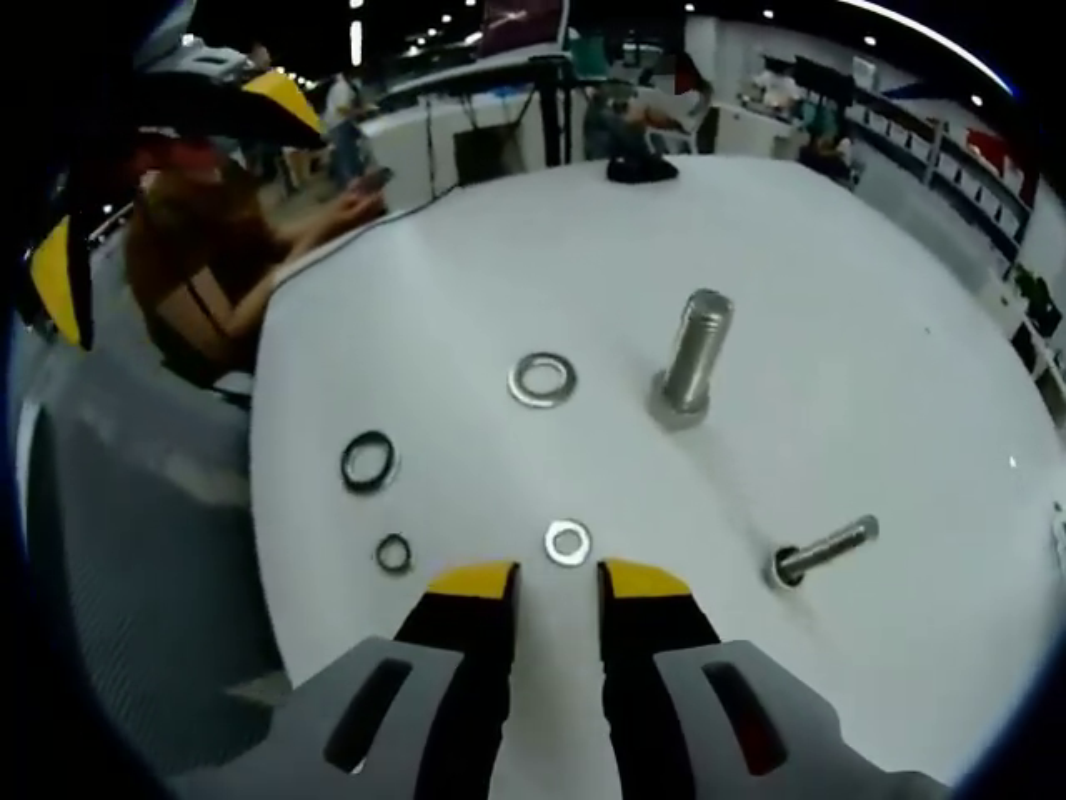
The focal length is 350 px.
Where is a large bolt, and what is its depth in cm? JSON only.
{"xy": [678, 400], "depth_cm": 15.6}
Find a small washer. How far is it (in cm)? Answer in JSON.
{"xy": [563, 525], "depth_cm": 14.0}
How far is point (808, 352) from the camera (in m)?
0.192
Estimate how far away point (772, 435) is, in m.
0.158
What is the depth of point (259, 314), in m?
0.391
